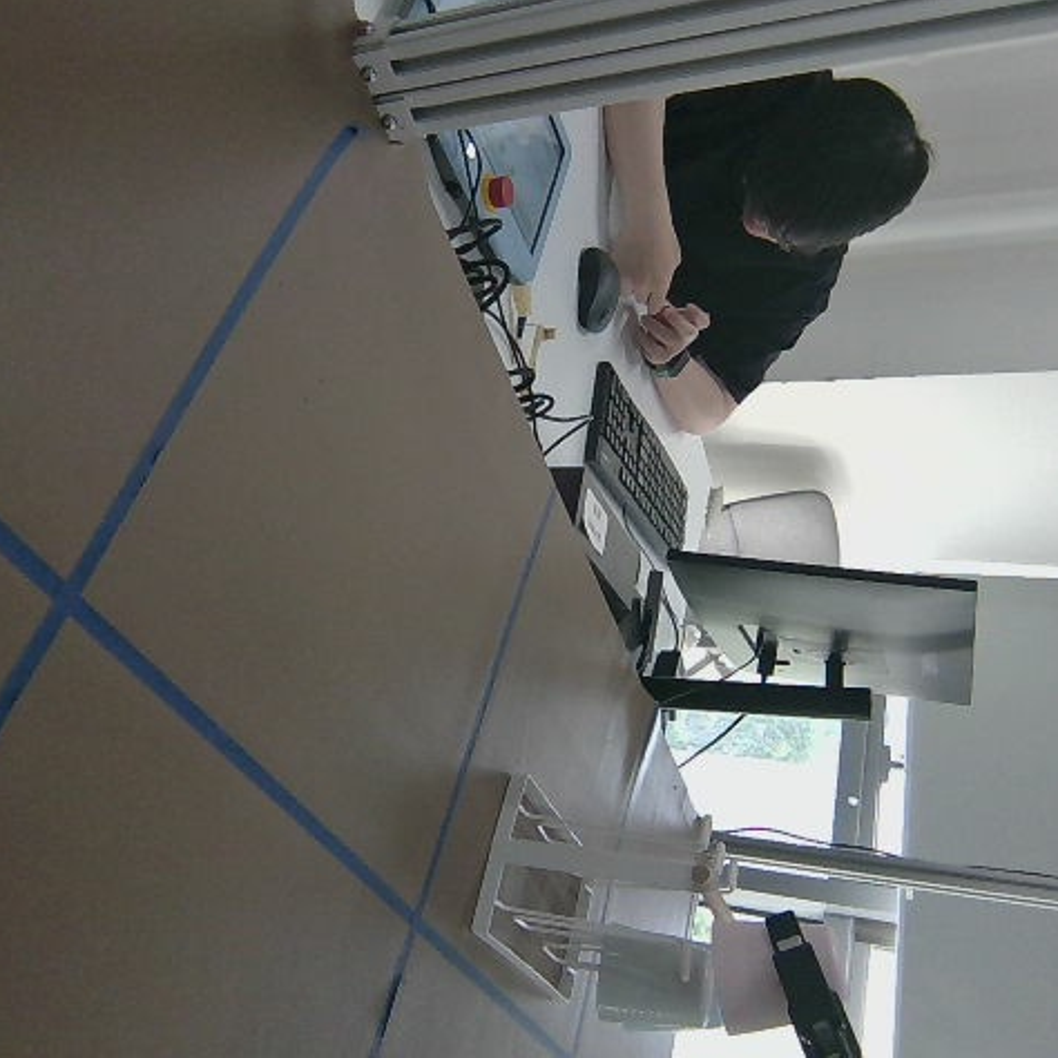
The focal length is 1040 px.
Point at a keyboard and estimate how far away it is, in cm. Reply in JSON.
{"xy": [626, 456], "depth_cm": 140.6}
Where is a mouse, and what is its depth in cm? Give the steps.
Pixel: (597, 304)
Endpoints: (598, 248), (598, 331)
Size in pixels = 331 − 248 = 83 px
Real size ≈ 10.0 cm
Depth = focal length × real size ÷ size in pixels = 1040 × 10.0 ÷ 83 = 125.3 cm
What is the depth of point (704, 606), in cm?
125.9
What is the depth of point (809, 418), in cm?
251.1
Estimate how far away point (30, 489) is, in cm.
42.0
